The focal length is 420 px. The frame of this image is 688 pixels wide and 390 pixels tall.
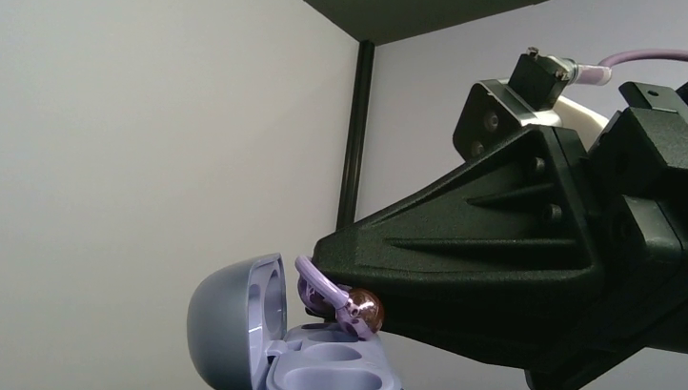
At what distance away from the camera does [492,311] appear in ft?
0.41

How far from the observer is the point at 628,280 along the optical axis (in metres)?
0.10

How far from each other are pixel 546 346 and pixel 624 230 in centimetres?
4.7

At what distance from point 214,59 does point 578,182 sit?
666mm

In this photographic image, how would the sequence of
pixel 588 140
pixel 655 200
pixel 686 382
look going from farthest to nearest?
pixel 686 382 > pixel 588 140 > pixel 655 200

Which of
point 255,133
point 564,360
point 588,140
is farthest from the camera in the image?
point 255,133

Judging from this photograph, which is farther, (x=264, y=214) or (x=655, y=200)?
(x=264, y=214)

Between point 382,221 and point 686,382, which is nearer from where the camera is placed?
point 382,221

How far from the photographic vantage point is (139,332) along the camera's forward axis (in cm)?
59.3

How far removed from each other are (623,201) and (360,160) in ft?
2.77

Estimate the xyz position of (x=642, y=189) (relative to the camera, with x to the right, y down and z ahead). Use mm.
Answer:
(78, -2, 110)

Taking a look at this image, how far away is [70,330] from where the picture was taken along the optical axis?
20.69 inches

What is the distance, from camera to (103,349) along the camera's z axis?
1.822ft

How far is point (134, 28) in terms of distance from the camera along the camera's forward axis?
584 mm

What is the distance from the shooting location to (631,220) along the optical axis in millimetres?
104

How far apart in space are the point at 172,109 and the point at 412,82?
503 millimetres

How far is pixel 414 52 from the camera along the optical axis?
90.3 centimetres

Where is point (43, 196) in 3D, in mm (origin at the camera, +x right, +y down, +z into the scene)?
(-375, 2, 501)

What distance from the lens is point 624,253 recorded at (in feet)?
0.34

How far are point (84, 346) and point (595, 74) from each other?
0.63 meters

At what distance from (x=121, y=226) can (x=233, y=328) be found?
22.53 inches

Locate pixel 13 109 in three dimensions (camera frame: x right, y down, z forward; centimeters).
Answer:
(-39.6, -10.3, 47.7)

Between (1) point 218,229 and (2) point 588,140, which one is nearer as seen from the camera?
(2) point 588,140
